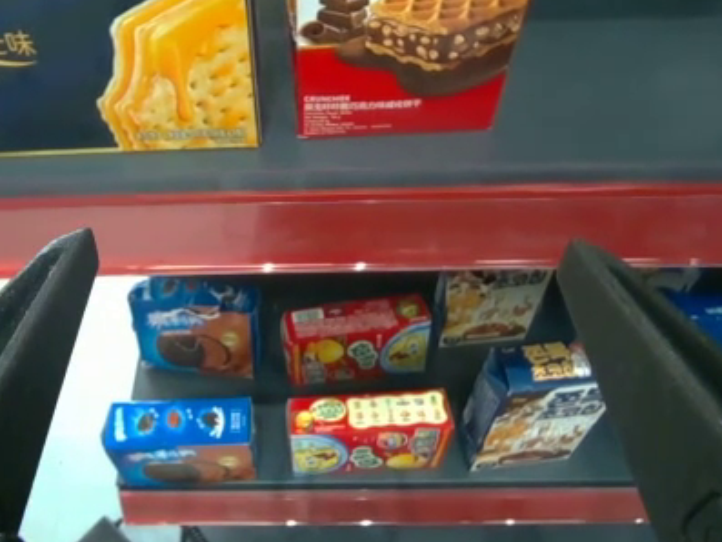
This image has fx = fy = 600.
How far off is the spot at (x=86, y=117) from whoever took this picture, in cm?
24.4 cm.

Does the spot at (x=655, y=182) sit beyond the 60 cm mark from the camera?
no

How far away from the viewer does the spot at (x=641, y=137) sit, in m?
It's roughly 0.295 m from the lens.

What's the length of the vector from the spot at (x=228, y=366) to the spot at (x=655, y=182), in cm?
Close to 45.7 cm.

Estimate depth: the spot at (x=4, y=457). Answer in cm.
8.0 cm or so.

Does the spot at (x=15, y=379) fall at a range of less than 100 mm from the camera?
yes

